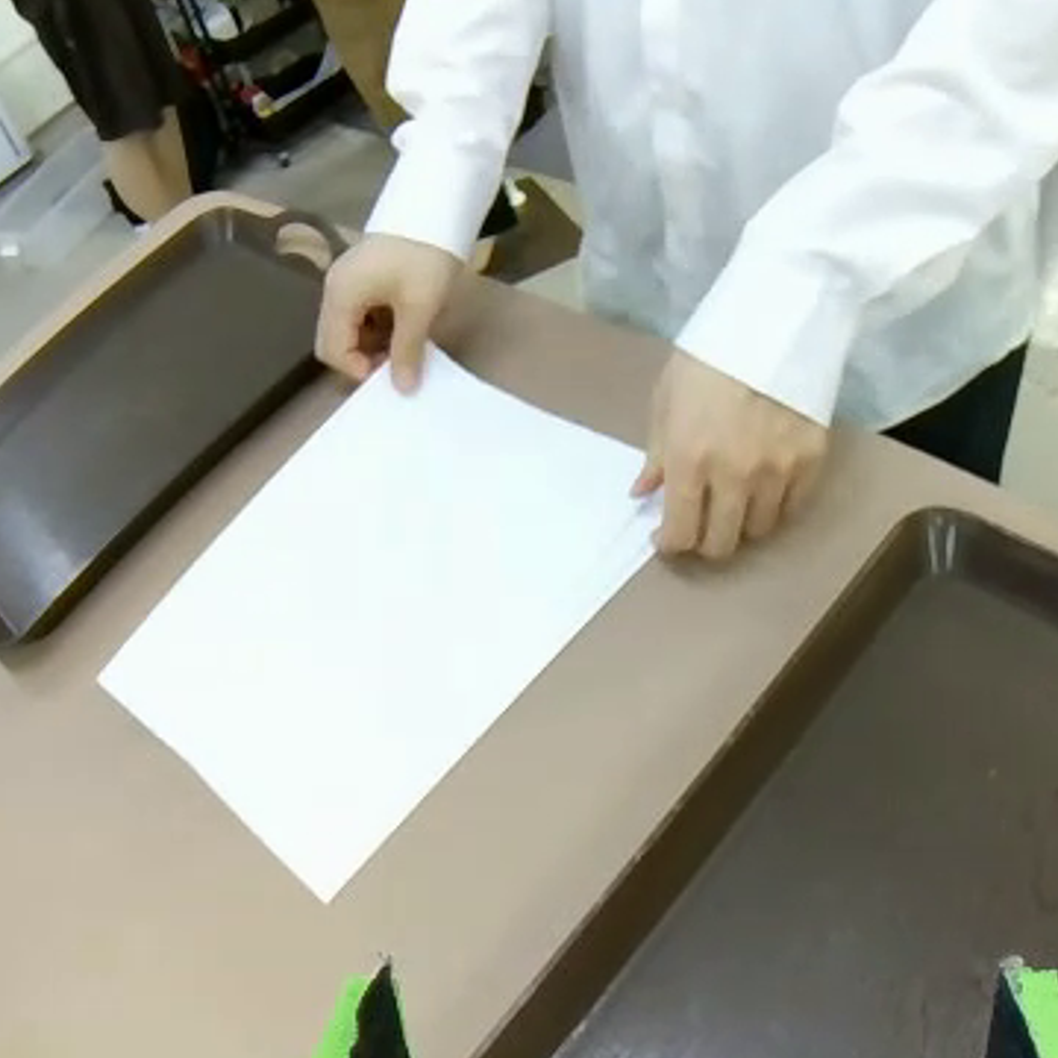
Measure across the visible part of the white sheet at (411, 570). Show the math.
Physical size ≈ 31.0 cm
Edge pixels: (210, 787), (554, 417)
Size in the image = √((554 - 210)² + (787 - 417)²) = 505 px
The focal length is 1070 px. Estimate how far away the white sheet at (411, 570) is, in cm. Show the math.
Depth = focal length × physical size / size in the image = 1070 × 31.0 / 505 = 65.7 cm
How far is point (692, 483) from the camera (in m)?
0.507
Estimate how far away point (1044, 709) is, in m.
0.472
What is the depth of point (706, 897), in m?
0.475
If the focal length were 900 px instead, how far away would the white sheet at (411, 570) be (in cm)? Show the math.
Depth = focal length × physical size / size in the image = 900 × 31.0 / 505 = 55.2 cm
